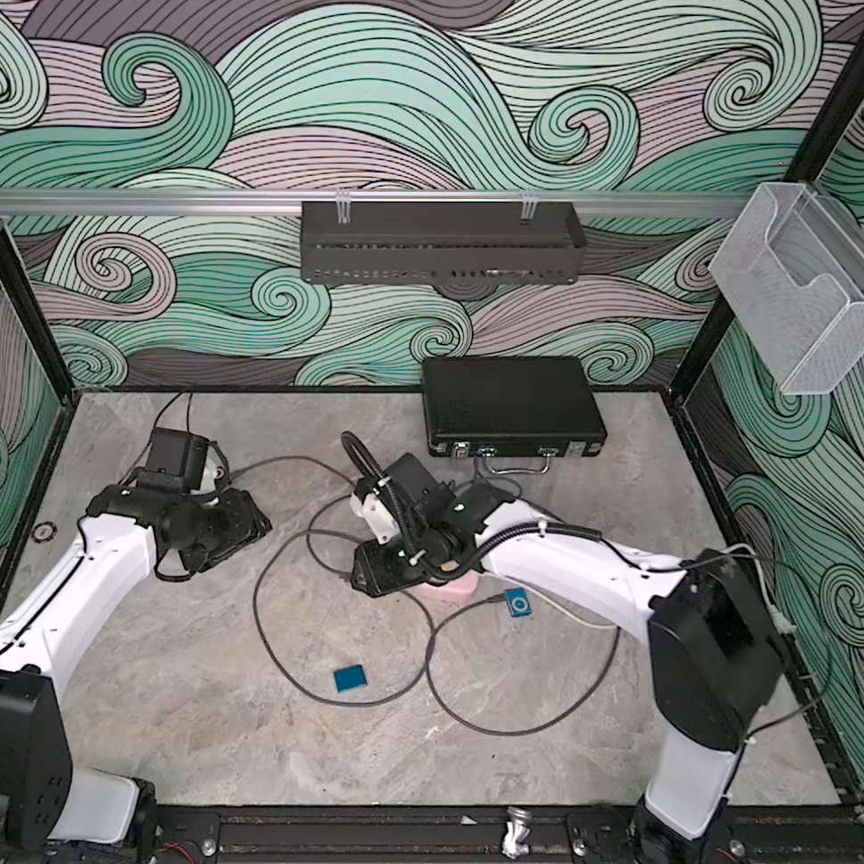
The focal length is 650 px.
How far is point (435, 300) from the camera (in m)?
1.14
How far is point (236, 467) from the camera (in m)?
1.11
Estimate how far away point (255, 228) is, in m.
1.03
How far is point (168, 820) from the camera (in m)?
0.78
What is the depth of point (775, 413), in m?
1.02
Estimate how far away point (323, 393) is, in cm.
123.4
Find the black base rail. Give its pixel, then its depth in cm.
(580, 845), 74.0 cm
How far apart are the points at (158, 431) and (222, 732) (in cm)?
42.0
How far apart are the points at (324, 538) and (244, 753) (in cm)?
33.1
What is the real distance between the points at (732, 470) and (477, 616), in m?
0.55
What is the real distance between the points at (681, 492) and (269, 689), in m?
0.75
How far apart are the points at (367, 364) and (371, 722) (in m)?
0.64
